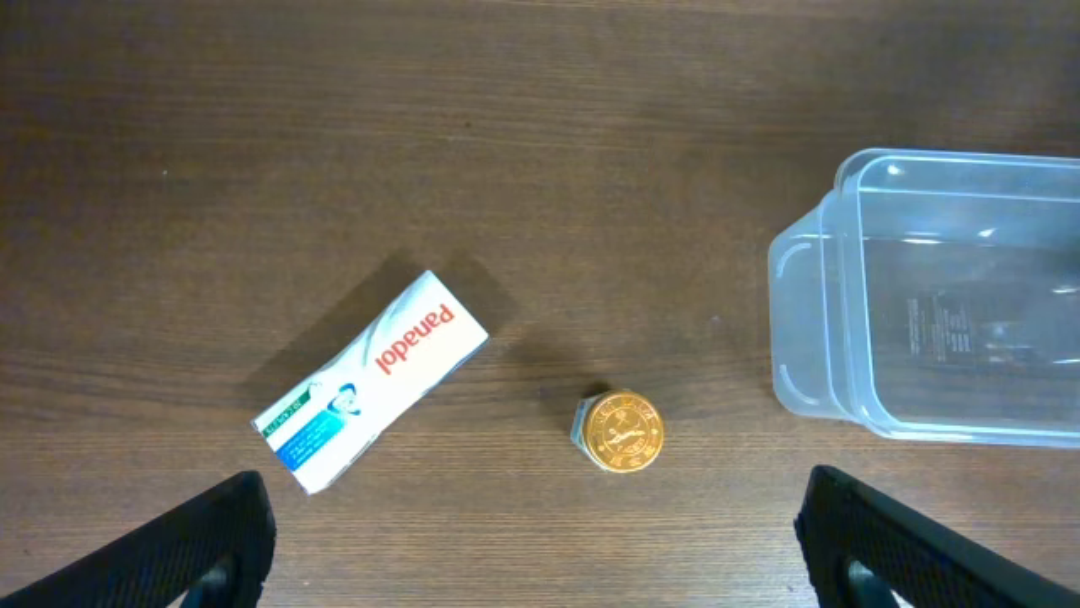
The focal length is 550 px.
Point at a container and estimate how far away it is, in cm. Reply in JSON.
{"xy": [923, 269], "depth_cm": 34.9}
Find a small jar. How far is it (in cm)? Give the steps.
Location: (616, 433)
Endpoints: (618, 390), (618, 472)
Size in pixels = 472 - 390 = 82 px
Real size ~ 3.9 cm
Depth = focal length * real size / size in pixels = 550 * 3.9 / 82 = 26.2 cm
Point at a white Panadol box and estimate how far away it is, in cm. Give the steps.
Location: (331, 414)
Endpoints: (282, 460), (462, 304)
Size in pixels = sqrt((462 - 282)**2 + (460 - 304)**2) = 238 px
Real size ~ 12.0 cm
Depth = focal length * real size / size in pixels = 550 * 12.0 / 238 = 27.7 cm
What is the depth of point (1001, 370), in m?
0.341
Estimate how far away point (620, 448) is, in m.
0.268
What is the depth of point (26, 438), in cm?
29.8
